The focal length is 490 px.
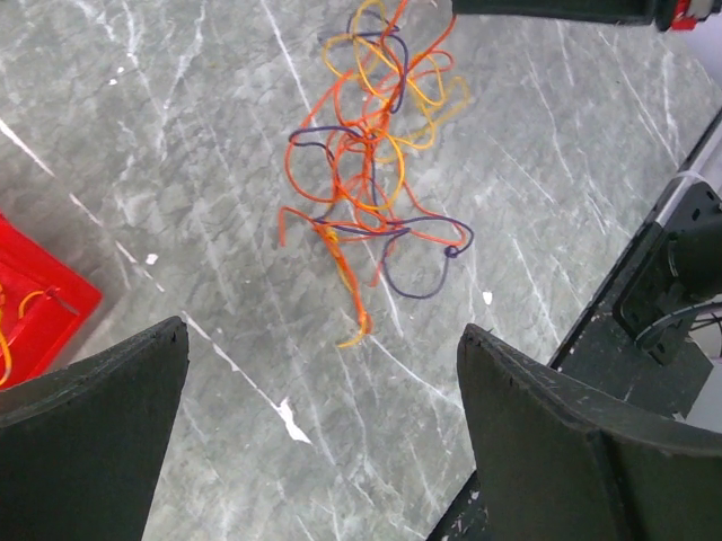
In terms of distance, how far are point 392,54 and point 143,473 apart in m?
0.375

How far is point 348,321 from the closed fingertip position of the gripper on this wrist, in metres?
0.187

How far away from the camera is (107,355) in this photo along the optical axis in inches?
4.18

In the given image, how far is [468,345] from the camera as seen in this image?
0.450 ft

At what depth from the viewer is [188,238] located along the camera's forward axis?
0.308 m

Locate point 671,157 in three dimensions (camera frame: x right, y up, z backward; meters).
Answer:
(0.318, 0.116, -0.508)

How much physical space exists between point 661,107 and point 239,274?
18.83 inches

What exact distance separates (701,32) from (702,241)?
313 mm

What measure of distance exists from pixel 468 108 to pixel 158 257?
281 millimetres

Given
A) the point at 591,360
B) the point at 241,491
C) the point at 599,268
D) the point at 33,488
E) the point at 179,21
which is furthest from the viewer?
the point at 599,268

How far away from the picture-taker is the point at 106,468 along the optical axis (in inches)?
3.76

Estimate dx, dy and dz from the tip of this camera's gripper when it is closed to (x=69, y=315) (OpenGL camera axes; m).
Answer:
(-0.138, -0.004, -0.094)

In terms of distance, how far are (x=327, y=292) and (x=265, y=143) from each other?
0.374ft

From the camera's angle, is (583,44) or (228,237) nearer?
(228,237)

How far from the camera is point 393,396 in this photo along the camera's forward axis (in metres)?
0.335

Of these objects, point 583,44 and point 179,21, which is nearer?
point 179,21

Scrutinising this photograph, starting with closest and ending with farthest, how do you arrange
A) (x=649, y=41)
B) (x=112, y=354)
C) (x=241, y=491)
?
1. (x=112, y=354)
2. (x=241, y=491)
3. (x=649, y=41)

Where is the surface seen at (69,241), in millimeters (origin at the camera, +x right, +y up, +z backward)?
(-173, 17, -281)

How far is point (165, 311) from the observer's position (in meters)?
0.293

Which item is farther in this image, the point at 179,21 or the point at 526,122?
the point at 526,122

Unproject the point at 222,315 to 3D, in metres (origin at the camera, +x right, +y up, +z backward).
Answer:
(-0.088, -0.028, -0.305)

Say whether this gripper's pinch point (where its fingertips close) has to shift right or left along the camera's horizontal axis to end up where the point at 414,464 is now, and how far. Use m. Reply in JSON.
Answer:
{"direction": "right", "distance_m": 0.048}

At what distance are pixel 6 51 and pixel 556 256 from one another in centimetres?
42.4

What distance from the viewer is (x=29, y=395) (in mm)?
84

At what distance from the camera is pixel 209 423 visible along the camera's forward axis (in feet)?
0.944

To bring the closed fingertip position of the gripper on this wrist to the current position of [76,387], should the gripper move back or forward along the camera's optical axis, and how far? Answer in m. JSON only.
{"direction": "back", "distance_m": 0.061}

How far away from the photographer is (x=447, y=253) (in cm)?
37.8
